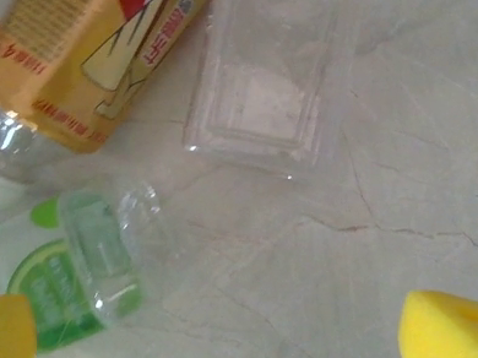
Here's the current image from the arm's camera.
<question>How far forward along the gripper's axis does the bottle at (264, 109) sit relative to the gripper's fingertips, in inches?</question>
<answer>approximately 3.6 inches</answer>
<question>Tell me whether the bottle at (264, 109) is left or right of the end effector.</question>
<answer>right</answer>
